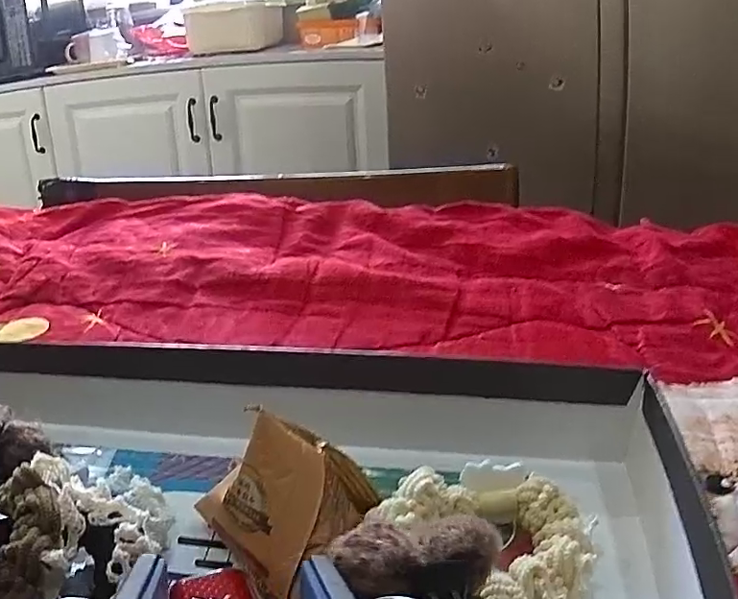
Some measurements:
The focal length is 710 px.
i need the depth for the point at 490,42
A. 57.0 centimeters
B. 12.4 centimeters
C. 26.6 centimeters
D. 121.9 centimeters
D.
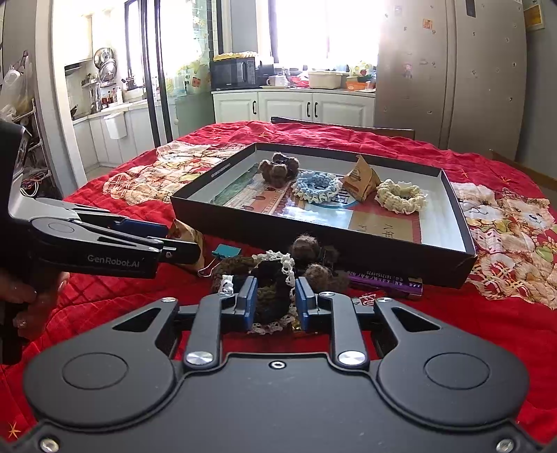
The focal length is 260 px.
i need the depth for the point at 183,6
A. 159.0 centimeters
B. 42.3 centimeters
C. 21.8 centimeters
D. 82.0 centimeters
A.
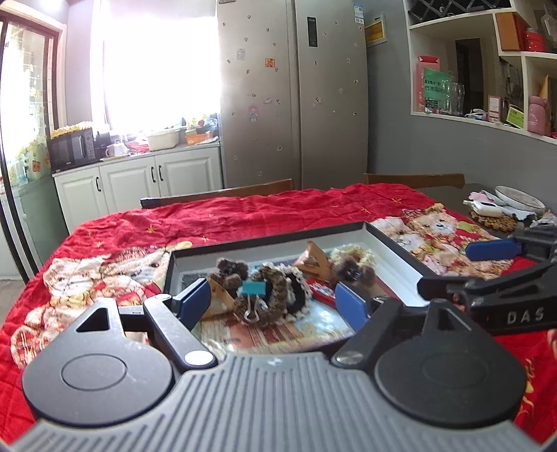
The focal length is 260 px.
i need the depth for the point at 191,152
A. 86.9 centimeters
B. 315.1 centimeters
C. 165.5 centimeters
C.
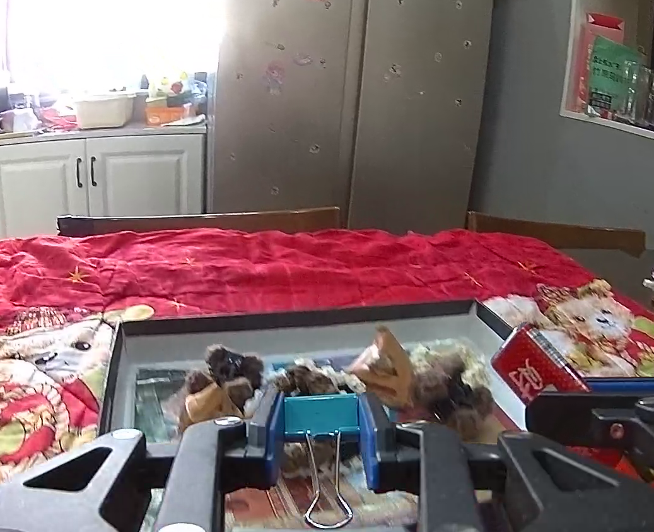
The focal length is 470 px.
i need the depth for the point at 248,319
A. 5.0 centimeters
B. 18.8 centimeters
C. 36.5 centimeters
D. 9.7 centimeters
C.
